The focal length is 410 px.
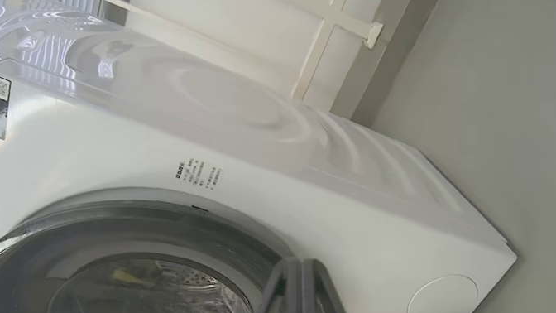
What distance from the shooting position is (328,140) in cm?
62.9

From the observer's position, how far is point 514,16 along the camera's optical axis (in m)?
0.771

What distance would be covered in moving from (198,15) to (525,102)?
0.822m

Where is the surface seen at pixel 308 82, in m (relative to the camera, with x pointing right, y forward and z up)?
(0.086, 1.170, 0.205)

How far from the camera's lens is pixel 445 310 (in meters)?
0.559

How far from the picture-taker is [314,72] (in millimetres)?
1187

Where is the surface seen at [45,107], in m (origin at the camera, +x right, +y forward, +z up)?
(-0.232, 0.418, 0.049)

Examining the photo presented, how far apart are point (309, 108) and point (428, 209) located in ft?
0.997

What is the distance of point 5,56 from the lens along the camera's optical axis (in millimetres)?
442

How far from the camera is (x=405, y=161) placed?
0.695 meters

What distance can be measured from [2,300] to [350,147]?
50.8cm

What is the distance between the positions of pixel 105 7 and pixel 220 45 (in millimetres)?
306

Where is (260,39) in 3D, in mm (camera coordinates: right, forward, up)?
(-47, 1166, 319)

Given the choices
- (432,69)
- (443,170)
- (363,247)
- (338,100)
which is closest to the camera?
(363,247)

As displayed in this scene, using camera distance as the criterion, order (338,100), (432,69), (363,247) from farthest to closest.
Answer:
1. (338,100)
2. (432,69)
3. (363,247)

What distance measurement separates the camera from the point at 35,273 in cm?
46.9

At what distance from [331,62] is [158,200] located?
0.888 meters

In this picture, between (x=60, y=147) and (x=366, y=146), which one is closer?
(x=60, y=147)

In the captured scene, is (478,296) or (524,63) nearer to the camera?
(478,296)

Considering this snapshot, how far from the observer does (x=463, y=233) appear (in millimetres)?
513

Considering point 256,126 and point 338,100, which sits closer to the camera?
point 256,126

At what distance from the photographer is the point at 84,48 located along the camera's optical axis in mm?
558

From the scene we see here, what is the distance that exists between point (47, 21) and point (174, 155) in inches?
12.71
